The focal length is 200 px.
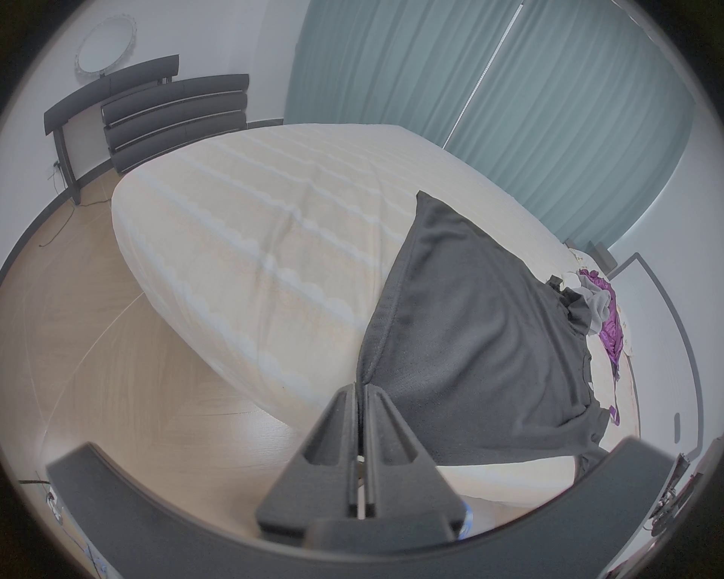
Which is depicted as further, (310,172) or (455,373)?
(310,172)

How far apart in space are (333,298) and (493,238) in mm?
378

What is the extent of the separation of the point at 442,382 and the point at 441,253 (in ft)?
0.579

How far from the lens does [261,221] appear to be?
209mm

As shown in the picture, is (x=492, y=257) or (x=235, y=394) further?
(x=235, y=394)

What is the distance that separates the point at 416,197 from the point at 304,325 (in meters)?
0.342

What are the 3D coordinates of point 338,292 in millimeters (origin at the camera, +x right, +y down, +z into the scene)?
(-23, 3, 193)

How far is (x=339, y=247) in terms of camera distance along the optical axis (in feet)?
0.746

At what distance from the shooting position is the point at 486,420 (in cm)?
14.6

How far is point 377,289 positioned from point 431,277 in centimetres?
7.1

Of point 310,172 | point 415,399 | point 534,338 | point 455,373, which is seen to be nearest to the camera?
point 415,399

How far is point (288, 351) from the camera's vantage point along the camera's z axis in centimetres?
15.1

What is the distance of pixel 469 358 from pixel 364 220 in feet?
0.726

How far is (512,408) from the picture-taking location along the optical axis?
0.158m

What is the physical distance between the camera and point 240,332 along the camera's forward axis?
14.8 cm

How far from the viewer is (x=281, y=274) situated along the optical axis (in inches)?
7.20

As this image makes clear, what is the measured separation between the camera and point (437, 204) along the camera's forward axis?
0.355 meters

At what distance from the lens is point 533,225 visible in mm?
767

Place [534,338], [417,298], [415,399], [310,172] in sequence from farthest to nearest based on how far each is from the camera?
[310,172], [534,338], [417,298], [415,399]

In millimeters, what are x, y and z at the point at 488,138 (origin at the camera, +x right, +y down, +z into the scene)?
(922, -1100, 1038)

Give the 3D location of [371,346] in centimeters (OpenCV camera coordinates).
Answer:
(0.8, 4.6, 15.4)

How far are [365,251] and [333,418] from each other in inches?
7.73
